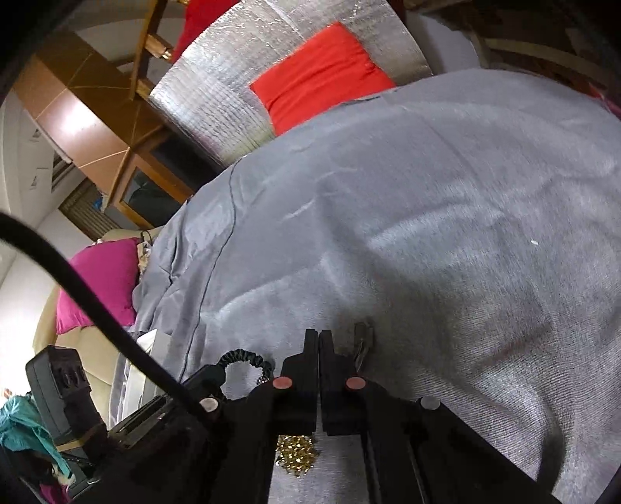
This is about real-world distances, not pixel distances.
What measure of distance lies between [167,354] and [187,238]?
1.355ft

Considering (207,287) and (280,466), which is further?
(207,287)

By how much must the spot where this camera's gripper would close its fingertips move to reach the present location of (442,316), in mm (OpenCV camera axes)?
(77, -10, 1)

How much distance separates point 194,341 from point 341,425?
330 millimetres

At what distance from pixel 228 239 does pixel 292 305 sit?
315 mm

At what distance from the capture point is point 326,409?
2.81 inches

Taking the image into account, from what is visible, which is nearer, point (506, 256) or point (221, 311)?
point (506, 256)

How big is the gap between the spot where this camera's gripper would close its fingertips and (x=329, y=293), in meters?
0.073

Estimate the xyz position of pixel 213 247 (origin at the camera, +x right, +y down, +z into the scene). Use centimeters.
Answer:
(-23.3, -5.9, 51.0)

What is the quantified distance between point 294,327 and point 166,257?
62.2 centimetres

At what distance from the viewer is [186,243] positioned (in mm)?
628

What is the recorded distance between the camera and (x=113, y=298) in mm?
570

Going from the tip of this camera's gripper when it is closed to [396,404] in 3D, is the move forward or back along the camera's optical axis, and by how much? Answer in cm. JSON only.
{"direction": "back", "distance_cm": 6.3}

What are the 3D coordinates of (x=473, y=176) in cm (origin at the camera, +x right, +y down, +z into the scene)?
(14.4, -8.8, 16.8)

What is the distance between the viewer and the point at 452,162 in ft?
0.627

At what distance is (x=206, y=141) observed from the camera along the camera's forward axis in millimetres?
868

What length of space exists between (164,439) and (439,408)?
8.6cm

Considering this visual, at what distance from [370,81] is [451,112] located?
1.365ft

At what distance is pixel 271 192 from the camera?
459mm

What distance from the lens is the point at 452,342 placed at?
11.7 centimetres

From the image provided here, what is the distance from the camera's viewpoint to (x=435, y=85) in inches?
12.29

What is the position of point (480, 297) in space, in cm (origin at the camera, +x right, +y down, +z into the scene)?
(10.3, 1.5, 12.2)

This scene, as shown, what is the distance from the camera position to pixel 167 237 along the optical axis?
0.660 metres

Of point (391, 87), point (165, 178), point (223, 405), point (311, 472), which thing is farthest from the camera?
point (165, 178)

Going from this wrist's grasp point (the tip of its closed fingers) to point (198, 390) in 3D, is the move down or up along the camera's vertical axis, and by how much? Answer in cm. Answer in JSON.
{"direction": "down", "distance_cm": 5.0}

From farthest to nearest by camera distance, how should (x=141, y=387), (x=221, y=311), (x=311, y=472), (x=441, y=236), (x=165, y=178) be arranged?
1. (x=165, y=178)
2. (x=141, y=387)
3. (x=221, y=311)
4. (x=441, y=236)
5. (x=311, y=472)
